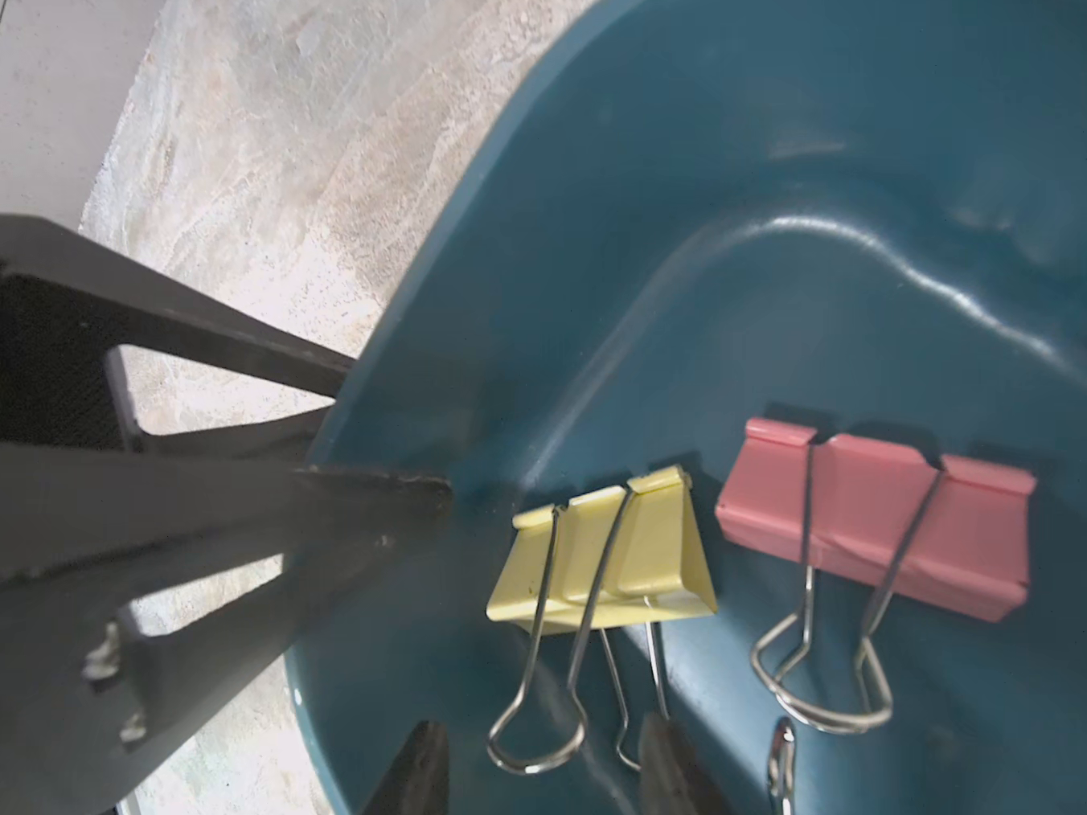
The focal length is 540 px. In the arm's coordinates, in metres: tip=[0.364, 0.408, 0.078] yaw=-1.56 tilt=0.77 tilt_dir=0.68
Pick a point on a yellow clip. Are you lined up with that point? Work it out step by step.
Yellow clip: at (654, 574)
Spot straight below the gripper: (649, 668)
Offset right in the picture ≈ 0.010 m
Offset up in the picture ≈ 0.025 m
Picture right, in the arm's axes = (cos(yaw), sin(yaw)) = (cos(-1.56), sin(-1.56)) = (0.011, -1.000)
Picture up, in the arm's axes = (-sin(yaw), cos(yaw)) = (1.000, 0.011)
Move = offset right × picture right + offset up × picture up = 0.010 × (0.011, -1.000) + 0.025 × (1.000, 0.011) = (0.025, -0.010) m
Target = tip + move = (0.364, 0.408) + (0.025, -0.010) = (0.389, 0.398) m
Length of the move = √(0.025² + (-0.010)²) = 0.027 m
Lined up (within 0.02 m)? 0.027 ≥ 0.02, so no
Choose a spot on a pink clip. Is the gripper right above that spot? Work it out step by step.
Pink clip: at (965, 563)
Spot straight below the gripper: (649, 668)
Offset right in the picture ≈ 0.064 m
Offset up in the picture ≈ 0.030 m
Picture right, in the arm's axes = (cos(yaw), sin(yaw)) = (cos(-1.56), sin(-1.56)) = (0.011, -1.000)
Picture up, in the arm's axes = (-sin(yaw), cos(yaw)) = (1.000, 0.011)
Move = offset right × picture right + offset up × picture up = 0.064 × (0.011, -1.000) + 0.030 × (1.000, 0.011) = (0.031, -0.064) m
Target = tip + move = (0.364, 0.408) + (0.031, -0.064) = (0.395, 0.344) m
Length of the move = √(0.031² + (-0.064)²) = 0.071 m
Lined up (within 0.02 m)? 0.071 ≥ 0.02, so no
